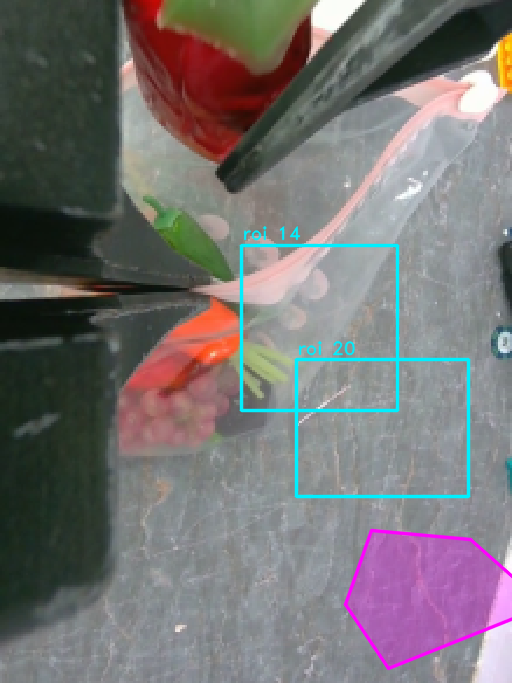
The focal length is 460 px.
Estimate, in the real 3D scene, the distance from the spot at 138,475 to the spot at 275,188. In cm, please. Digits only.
28.1
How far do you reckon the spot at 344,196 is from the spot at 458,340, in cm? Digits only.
21.3
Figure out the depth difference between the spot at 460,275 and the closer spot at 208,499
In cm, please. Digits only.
8.9
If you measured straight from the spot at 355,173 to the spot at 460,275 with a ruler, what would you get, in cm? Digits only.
17.4
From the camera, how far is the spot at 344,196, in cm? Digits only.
44.8
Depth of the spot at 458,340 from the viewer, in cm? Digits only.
52.0
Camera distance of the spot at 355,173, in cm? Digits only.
45.0
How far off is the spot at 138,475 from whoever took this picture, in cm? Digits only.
39.8
